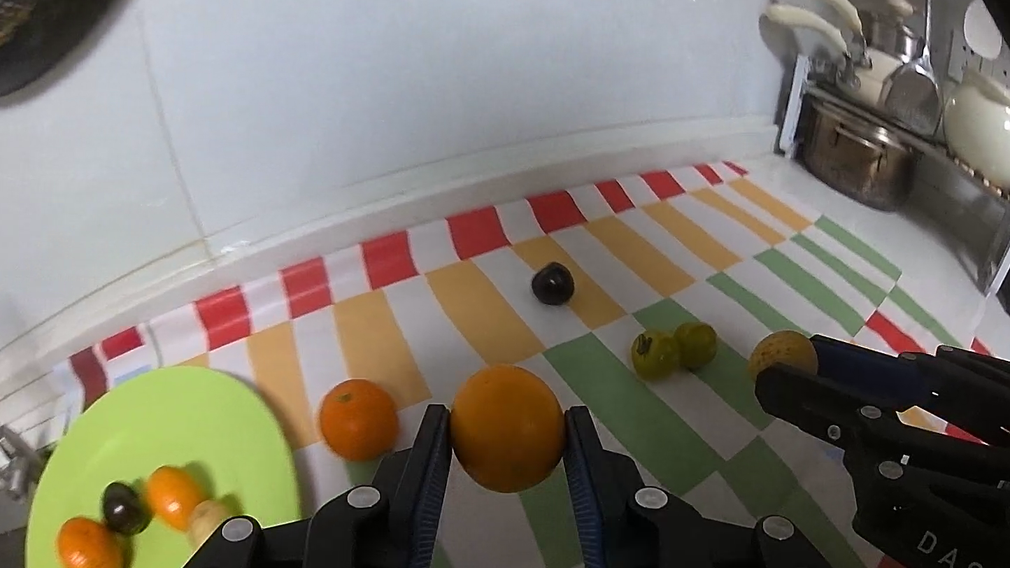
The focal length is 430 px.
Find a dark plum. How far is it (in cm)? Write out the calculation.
Pixel: (553, 283)
Edge pixels: (541, 268), (567, 303)
Span in pixels = √((567 − 541)² + (303 − 268)²) = 44 px
True span ≈ 2.8 cm
Distance from the camera = focal length × true span ÷ span in pixels = 430 × 2.8 ÷ 44 = 27.4 cm
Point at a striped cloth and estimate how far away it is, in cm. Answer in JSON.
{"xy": [657, 239], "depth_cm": 34.3}
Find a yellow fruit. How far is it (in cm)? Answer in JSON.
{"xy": [784, 355], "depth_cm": 13.8}
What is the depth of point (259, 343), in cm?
26.0
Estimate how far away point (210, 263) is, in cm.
26.0
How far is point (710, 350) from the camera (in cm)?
22.9
